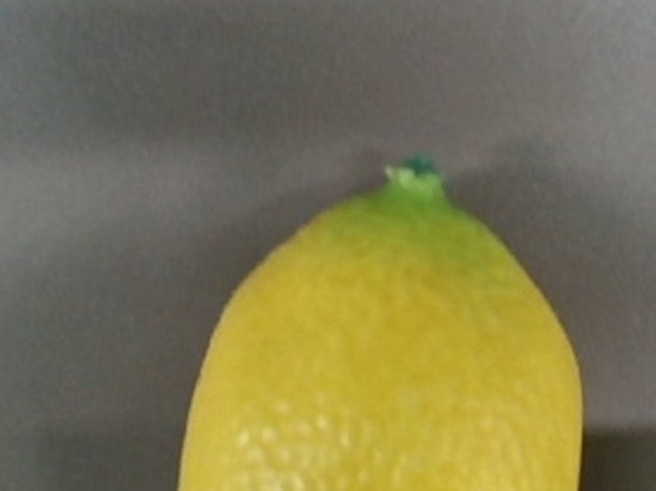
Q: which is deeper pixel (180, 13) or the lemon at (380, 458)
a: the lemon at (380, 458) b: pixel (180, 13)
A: b
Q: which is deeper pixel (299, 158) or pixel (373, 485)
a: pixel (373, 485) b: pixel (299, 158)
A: b
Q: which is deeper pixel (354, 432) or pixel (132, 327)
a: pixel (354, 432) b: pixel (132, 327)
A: b
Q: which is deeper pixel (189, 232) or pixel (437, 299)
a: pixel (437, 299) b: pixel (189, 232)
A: b
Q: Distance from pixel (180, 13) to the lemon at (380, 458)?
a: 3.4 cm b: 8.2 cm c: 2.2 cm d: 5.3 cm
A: b
